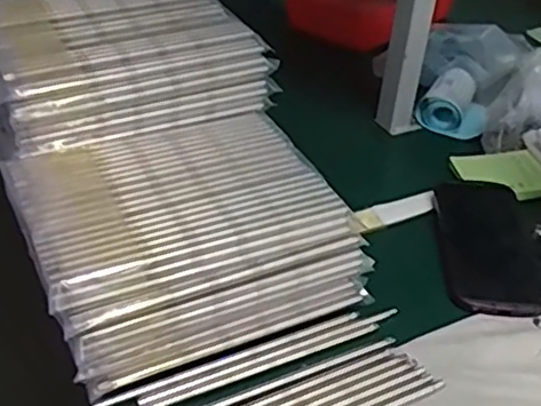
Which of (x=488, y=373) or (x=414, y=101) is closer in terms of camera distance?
(x=488, y=373)

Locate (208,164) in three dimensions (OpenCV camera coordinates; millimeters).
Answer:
(-55, -35, 617)

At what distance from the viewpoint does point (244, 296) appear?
20.85 inches

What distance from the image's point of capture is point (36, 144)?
57.4cm

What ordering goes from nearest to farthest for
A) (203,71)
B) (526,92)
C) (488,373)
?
(488,373), (203,71), (526,92)

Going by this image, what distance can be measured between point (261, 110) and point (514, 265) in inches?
10.76

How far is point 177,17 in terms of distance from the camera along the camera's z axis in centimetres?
66.5

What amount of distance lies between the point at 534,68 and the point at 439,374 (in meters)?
0.406

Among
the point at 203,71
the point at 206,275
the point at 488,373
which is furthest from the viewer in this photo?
the point at 203,71

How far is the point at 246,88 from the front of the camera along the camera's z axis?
2.119 ft

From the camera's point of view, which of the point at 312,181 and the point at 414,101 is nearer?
the point at 312,181

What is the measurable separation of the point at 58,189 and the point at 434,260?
0.344 m

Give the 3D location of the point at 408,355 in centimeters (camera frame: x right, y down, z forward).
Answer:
(10.9, 12.0, 56.4)

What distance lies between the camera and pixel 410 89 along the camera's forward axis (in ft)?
2.735

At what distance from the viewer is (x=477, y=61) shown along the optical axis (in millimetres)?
915

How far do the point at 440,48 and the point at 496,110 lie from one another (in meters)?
0.161

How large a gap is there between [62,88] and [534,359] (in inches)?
17.30

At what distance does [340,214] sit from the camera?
0.554m

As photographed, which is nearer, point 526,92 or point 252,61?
point 252,61

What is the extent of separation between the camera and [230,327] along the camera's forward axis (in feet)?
1.784

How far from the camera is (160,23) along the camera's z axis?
25.90 inches

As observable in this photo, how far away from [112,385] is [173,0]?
377 millimetres

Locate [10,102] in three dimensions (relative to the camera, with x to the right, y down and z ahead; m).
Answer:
(-0.209, -0.081, 0.547)
